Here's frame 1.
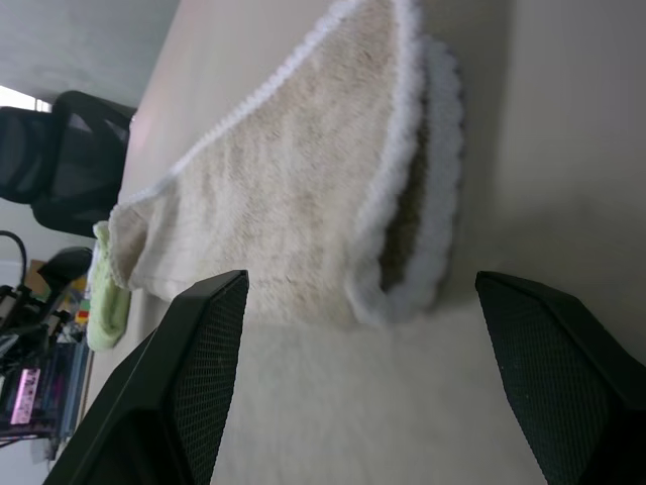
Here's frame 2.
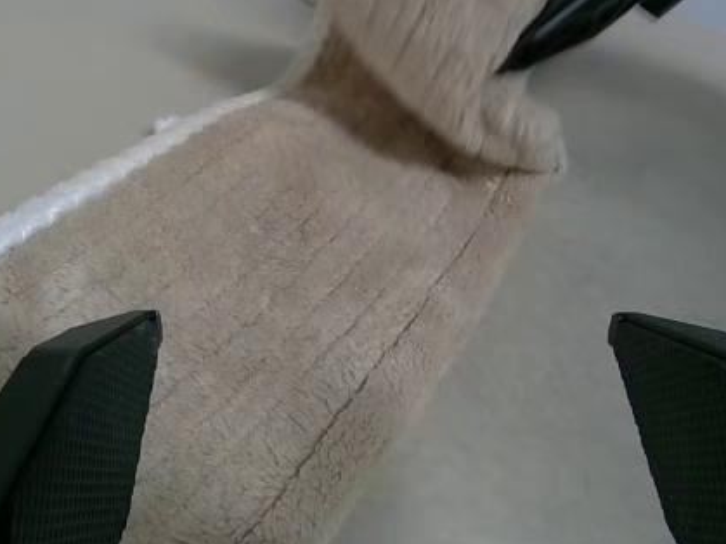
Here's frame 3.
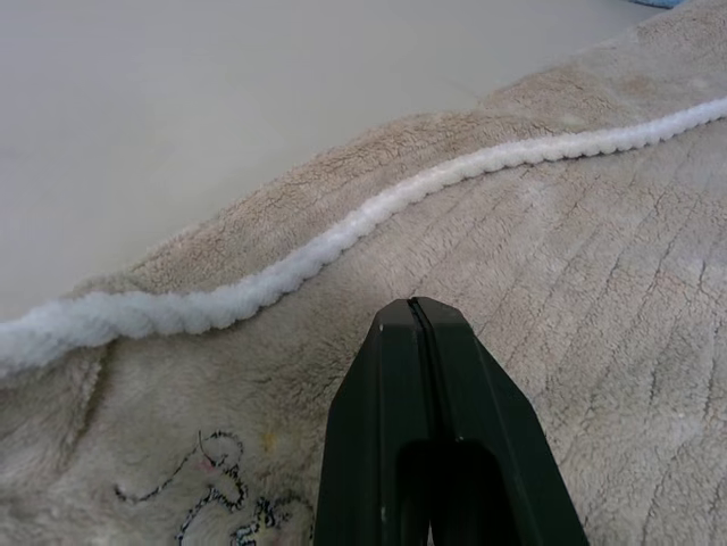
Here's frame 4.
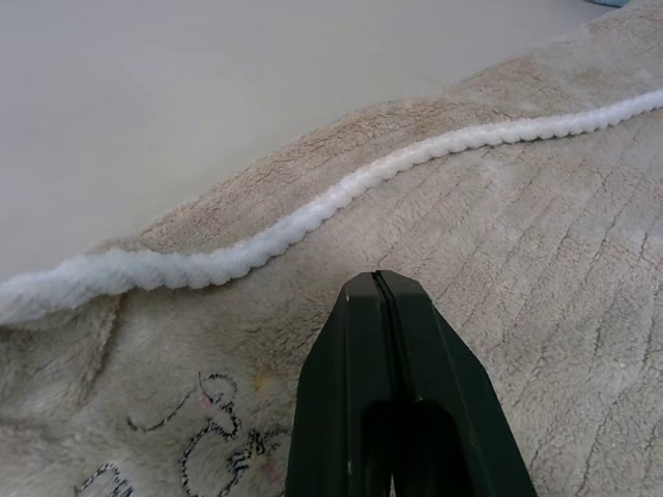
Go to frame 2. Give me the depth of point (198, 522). approx. 0.132 m
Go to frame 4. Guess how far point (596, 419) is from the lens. approx. 0.102 m
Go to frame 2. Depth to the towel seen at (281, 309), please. approx. 0.176 m
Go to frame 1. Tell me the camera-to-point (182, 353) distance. approx. 0.061 m
